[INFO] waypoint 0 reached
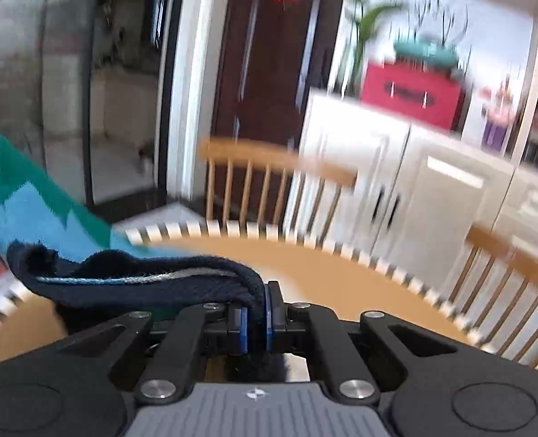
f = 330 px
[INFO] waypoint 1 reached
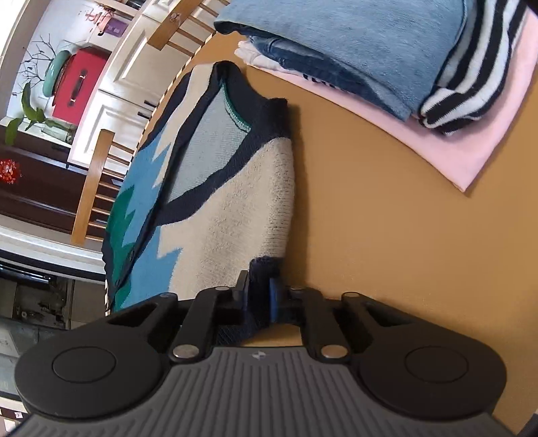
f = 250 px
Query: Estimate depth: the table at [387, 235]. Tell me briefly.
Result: It's about 150 mm away.
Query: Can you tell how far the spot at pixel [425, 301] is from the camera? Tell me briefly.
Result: Approximately 121 mm.
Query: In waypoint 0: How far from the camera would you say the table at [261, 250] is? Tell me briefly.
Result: I'd estimate 721 mm.
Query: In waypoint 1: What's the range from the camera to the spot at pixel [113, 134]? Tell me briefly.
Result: It's roughly 780 mm from the lens.
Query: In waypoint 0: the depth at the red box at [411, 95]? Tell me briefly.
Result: It's roughly 1139 mm from the lens.
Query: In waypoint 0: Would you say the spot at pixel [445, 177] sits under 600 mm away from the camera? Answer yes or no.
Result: No.
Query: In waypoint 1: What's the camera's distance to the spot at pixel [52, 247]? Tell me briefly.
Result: Somewhere near 1650 mm.
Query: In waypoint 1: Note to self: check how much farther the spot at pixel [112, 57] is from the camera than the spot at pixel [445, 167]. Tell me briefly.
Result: That's about 742 mm.
